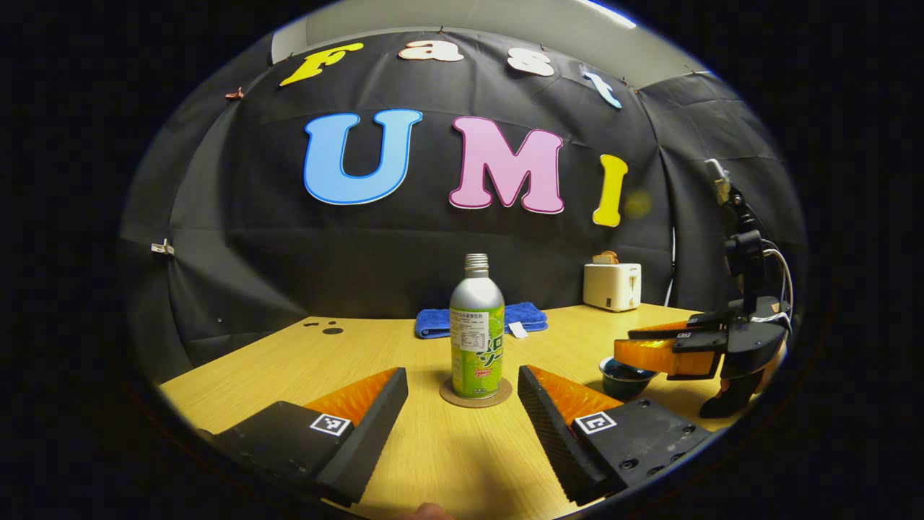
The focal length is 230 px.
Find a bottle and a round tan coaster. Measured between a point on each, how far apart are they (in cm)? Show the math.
Bottle: pixel (476, 302), depth: about 25.5 cm
Round tan coaster: pixel (470, 403), depth: about 24.8 cm
Difference across the image: about 15.5 cm
Depth difference = 25.5 - 24.8 = 0.7 cm
Straight-line distance = sqrt(difference across the image^2 + depth difference^2) = sqrt(15.5^2 + 0.7^2) = 15.5 cm
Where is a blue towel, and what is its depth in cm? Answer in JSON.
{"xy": [431, 326], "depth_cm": 52.9}
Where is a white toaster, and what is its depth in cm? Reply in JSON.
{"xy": [611, 280], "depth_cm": 67.8}
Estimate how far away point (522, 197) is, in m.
0.653
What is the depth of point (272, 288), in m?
0.521
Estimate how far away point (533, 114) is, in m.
0.605
